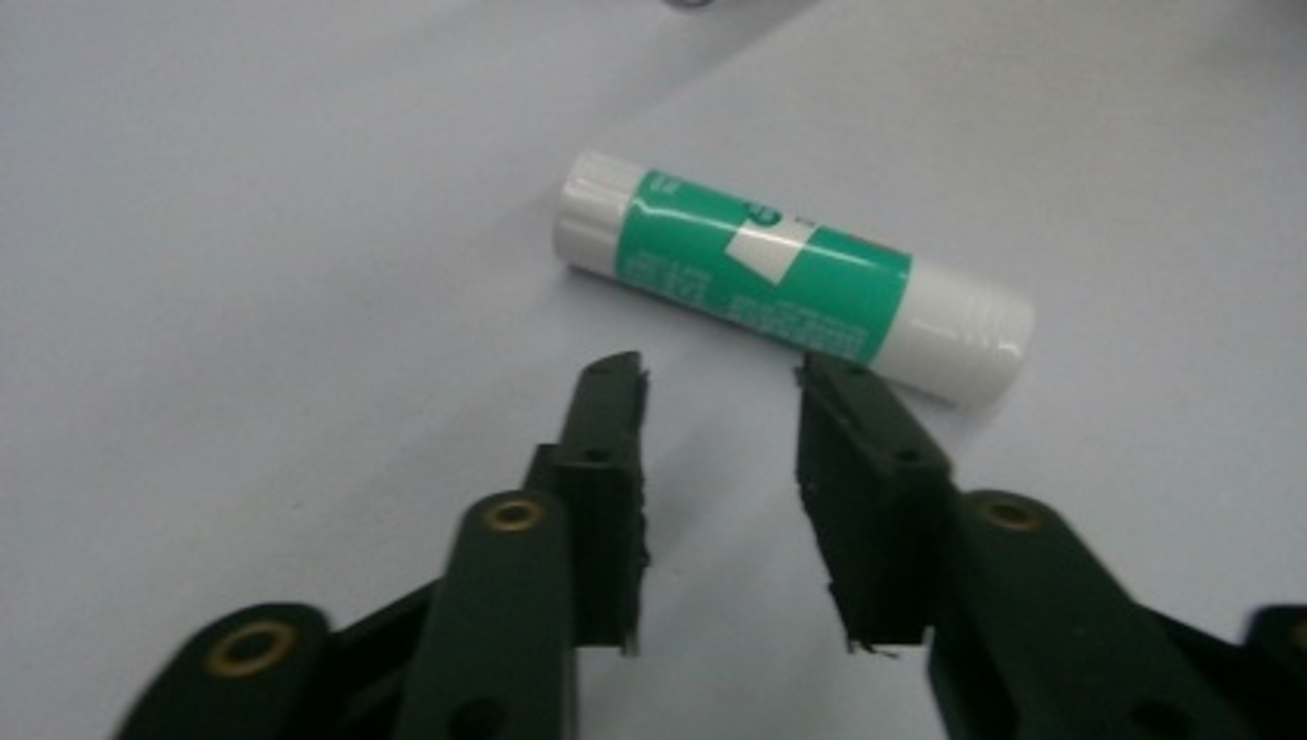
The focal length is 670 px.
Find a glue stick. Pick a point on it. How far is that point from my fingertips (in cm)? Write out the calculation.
Where the fingertips would meet: pixel (711, 414), depth ≈ 11.4 cm
Glue stick: pixel (793, 279), depth ≈ 13.3 cm
Ahead = object depth - fingertip depth = 13.3 - 11.4 = 1.9 cm
Right of the fingertips ≈ 1.8 cm
Down from the fingertips ≈ -2.6 cm
Distance = √(ahead² + right² + down²) = √(1.9² + 1.8² + (-2.6)²) = 3.7 cm
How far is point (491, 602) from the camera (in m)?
0.06
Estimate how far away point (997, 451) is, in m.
0.14
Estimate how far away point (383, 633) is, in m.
0.07
